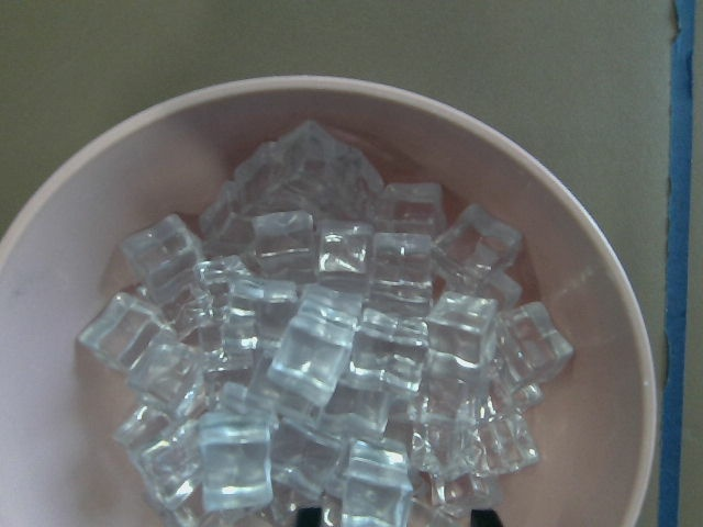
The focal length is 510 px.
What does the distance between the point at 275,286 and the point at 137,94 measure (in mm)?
118

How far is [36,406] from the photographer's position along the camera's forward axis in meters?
0.170

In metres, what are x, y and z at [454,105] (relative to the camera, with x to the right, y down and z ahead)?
(0.046, -0.070, 0.228)

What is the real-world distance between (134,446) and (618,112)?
246 millimetres

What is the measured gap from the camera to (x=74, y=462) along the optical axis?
0.182m

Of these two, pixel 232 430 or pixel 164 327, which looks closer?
pixel 232 430

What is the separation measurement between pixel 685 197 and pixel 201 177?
213 millimetres

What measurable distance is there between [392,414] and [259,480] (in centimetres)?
5.2

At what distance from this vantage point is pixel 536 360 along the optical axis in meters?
0.183

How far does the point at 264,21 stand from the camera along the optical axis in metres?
0.225

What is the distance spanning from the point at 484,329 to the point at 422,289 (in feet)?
0.085

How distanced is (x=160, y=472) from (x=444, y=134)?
0.151 metres

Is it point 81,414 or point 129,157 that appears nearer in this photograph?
point 129,157

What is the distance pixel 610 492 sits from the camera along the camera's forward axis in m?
0.156

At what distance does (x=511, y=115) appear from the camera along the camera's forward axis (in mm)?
228

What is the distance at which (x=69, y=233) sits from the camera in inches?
6.15

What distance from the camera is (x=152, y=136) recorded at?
14.1 centimetres

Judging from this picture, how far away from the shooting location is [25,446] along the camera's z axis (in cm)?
16.5

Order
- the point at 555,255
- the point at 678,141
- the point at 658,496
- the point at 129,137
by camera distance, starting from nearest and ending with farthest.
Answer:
the point at 129,137 → the point at 555,255 → the point at 678,141 → the point at 658,496

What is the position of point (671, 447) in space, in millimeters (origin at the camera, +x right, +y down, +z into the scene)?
(156, 91, 248)

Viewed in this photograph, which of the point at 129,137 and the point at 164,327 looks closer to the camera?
the point at 129,137

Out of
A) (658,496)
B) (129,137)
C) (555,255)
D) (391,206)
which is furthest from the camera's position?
(658,496)

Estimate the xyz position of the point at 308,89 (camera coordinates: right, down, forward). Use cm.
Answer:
(-1.2, -4.5, 13.4)
